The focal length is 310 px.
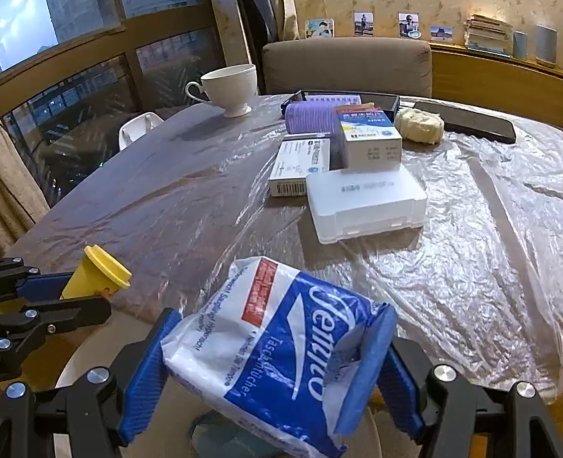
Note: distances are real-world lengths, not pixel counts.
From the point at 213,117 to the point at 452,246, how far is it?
409mm

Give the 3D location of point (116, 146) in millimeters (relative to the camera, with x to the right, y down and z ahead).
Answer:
(-745, -378, 1213)

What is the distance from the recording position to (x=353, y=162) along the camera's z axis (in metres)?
0.234

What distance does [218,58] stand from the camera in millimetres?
1640

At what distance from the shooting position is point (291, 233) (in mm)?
220

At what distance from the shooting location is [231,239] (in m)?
0.225

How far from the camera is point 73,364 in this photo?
0.203 meters

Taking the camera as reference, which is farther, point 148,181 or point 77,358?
point 148,181

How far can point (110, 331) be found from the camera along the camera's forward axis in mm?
219

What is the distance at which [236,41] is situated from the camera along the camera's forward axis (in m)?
1.538

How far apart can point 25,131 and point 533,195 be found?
4.424 ft

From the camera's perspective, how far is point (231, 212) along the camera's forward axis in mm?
253

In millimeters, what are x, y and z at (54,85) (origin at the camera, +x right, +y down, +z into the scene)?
(-854, -554, 833)

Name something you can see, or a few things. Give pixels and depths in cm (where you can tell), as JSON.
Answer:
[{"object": "bin", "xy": [97, 361]}, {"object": "blue scrap", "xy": [232, 446]}, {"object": "tissue pack", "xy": [281, 351], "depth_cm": 8.6}]

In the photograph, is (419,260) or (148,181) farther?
(148,181)

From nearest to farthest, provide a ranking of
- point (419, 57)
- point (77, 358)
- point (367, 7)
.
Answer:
point (77, 358)
point (419, 57)
point (367, 7)

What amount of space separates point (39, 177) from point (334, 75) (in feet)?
4.882

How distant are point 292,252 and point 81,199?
0.299m
